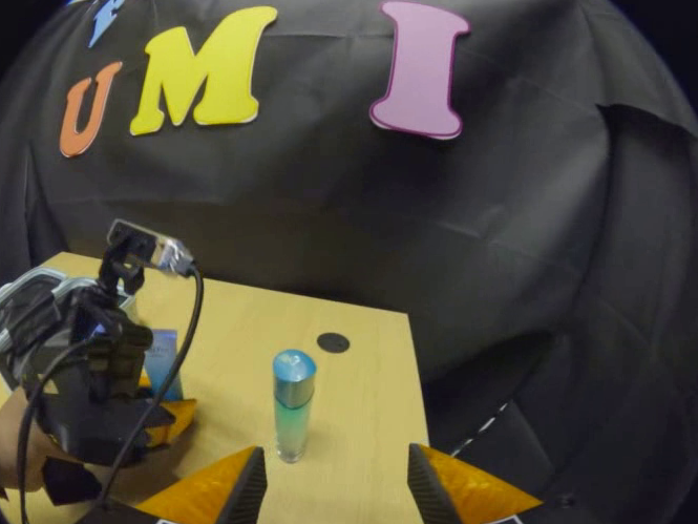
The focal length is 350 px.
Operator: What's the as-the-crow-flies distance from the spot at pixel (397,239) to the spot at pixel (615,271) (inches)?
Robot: About 19.4 inches
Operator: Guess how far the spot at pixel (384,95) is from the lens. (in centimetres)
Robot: About 59.1 centimetres
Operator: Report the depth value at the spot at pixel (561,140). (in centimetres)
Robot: About 60.0 centimetres
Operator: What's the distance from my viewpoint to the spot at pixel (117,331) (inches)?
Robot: About 8.5 inches
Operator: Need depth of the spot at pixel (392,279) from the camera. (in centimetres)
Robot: About 73.7 centimetres
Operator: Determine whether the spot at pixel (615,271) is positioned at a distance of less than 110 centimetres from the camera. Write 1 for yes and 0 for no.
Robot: 1
